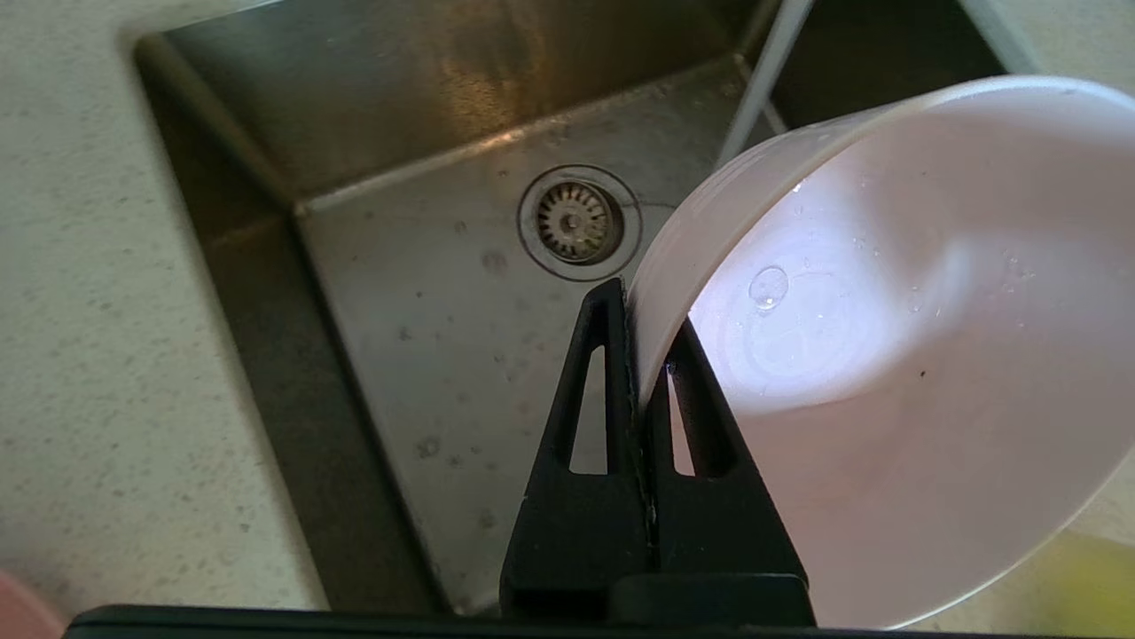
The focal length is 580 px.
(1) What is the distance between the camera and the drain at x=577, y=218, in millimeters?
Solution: The estimated depth of the drain at x=577, y=218 from the camera is 533 mm.
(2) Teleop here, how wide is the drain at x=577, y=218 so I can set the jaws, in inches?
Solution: The physical width of the drain at x=577, y=218 comes out to 4.4 in.
